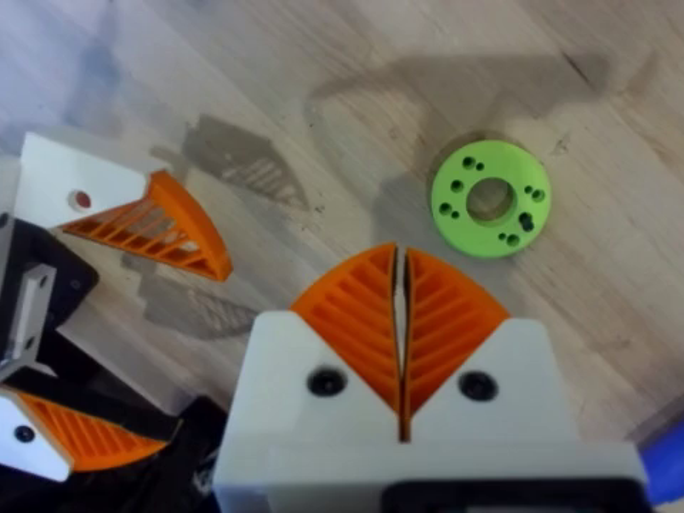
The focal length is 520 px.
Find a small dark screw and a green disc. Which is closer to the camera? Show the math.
Small dark screw: pixel (478, 386), depth ≈ 12.7 cm
Green disc: pixel (488, 158), depth ≈ 37.8 cm
Comparison: 12.7 < 37.8
Closer to the camera: small dark screw
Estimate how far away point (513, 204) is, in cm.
39.2
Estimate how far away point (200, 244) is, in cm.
24.6
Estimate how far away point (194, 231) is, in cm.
24.3
